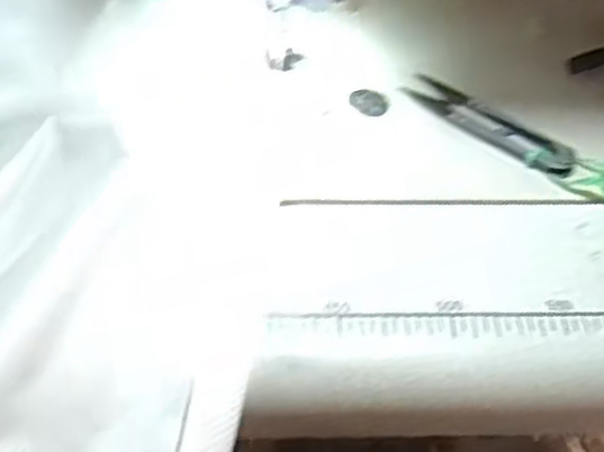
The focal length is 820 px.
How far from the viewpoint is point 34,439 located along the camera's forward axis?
0.276m

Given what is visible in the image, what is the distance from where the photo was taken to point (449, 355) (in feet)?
1.158

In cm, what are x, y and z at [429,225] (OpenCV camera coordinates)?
(6.2, 0.0, 39.9)

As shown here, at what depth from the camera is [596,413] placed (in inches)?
14.00

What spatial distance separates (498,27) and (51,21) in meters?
0.264

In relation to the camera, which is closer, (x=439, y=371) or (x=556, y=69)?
(x=439, y=371)

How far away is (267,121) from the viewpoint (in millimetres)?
423

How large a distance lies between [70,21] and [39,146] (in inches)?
3.20

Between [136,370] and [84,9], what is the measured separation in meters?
0.176

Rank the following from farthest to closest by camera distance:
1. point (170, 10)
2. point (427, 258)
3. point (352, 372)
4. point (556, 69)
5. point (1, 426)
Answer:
1. point (556, 69)
2. point (170, 10)
3. point (427, 258)
4. point (352, 372)
5. point (1, 426)

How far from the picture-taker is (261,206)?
0.384 meters

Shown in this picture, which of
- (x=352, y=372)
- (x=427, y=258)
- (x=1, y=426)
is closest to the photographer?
(x=1, y=426)

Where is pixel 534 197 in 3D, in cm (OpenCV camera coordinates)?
(11.6, -1.4, 41.0)

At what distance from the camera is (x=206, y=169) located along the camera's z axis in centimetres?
38.5

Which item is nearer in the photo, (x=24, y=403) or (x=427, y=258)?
(x=24, y=403)

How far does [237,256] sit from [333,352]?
0.196 ft

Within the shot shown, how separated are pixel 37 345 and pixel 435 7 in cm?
34.0

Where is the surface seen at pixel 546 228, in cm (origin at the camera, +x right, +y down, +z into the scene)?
(11.8, 0.2, 39.8)

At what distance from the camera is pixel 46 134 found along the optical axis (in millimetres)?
331

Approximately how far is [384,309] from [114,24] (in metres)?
0.188

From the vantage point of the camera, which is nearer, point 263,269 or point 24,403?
point 24,403

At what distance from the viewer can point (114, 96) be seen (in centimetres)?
38.8

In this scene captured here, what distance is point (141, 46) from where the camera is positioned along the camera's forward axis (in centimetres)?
40.6
